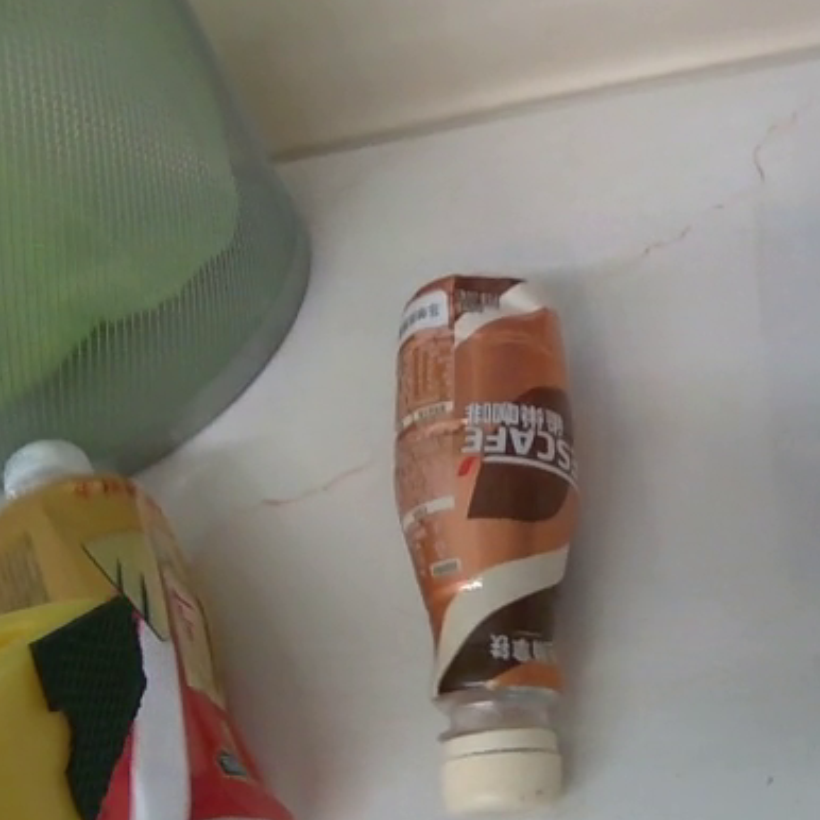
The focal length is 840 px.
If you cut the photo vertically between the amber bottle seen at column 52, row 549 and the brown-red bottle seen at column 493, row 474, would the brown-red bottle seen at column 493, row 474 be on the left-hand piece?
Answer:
no
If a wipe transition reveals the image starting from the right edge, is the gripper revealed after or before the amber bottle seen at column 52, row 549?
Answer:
before
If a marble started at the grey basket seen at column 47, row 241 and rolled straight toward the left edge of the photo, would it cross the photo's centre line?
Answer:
no
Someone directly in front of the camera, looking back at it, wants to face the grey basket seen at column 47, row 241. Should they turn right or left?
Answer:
right
